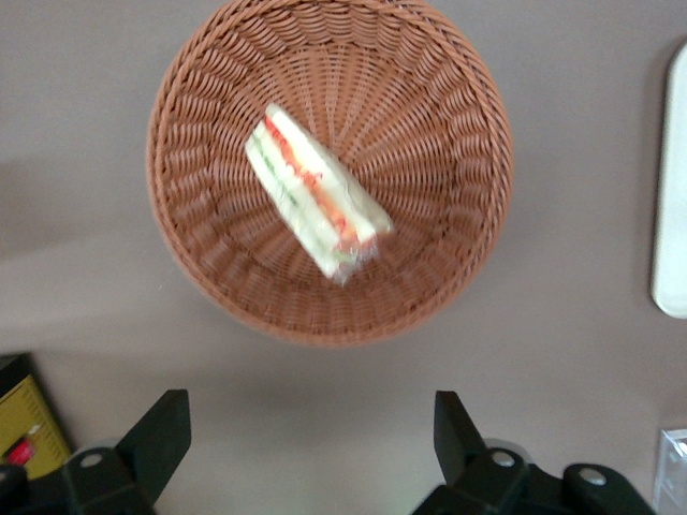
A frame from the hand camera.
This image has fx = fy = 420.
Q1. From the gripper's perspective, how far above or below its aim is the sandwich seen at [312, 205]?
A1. Should be 2.8 in up.

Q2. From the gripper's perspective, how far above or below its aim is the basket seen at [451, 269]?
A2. Should be 0.5 in up.

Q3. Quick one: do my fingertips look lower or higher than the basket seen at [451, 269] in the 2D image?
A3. The fingertips are lower in the 2D image.

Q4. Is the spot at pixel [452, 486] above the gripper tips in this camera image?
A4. No.

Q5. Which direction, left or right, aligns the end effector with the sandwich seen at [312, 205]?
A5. Left.

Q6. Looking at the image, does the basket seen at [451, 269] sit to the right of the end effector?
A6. Yes

